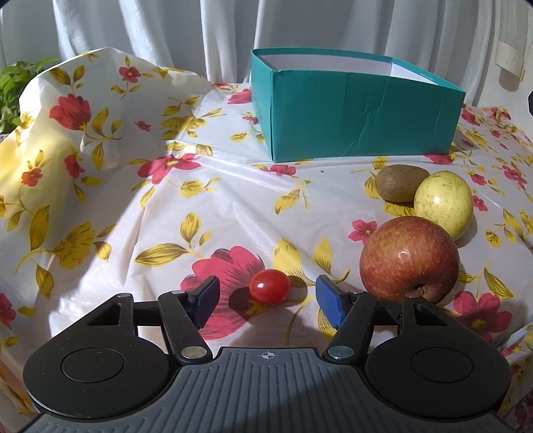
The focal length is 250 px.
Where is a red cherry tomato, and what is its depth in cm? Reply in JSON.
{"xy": [269, 286], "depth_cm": 15.4}
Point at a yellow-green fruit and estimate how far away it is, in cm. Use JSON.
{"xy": [443, 197], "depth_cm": 16.6}
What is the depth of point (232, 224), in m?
0.22
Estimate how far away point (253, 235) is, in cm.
20.9
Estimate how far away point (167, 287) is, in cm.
17.6
